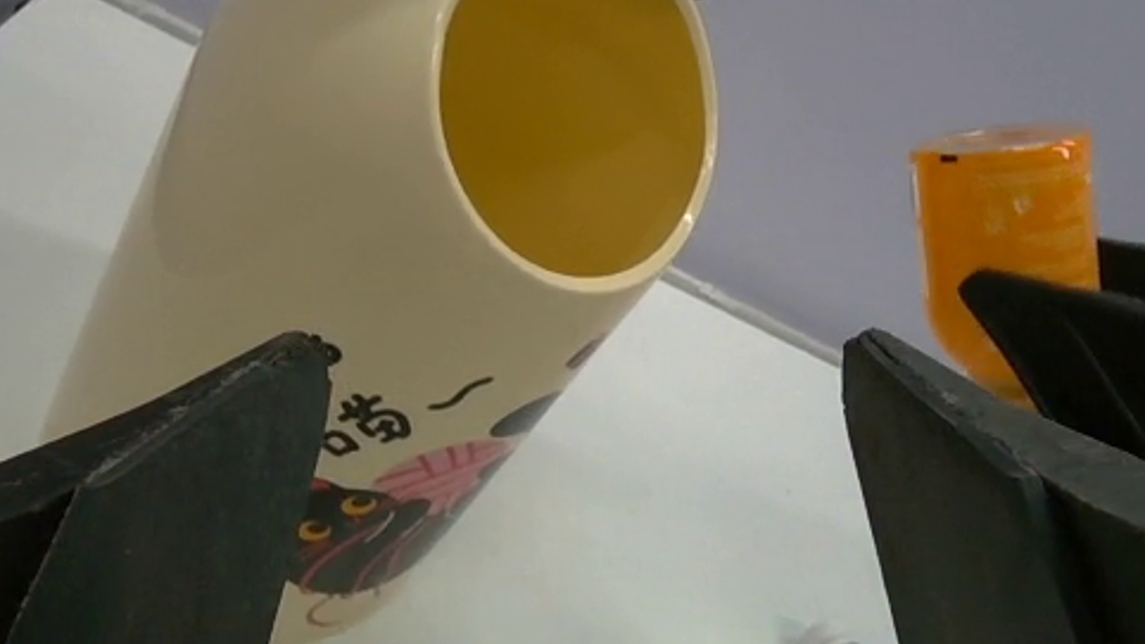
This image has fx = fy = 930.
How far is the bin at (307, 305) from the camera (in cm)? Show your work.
Physical size ≈ 18.2 cm
Edge pixels: (181, 93), (669, 265)
Size in pixels = √((669 - 181)² + (265 - 93)²) = 517 px
Distance from the camera = focal length · physical size / size in pixels = 930 · 18.2 / 517 = 32.7 cm
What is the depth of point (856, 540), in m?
0.73
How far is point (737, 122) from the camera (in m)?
0.80
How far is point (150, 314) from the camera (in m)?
0.34
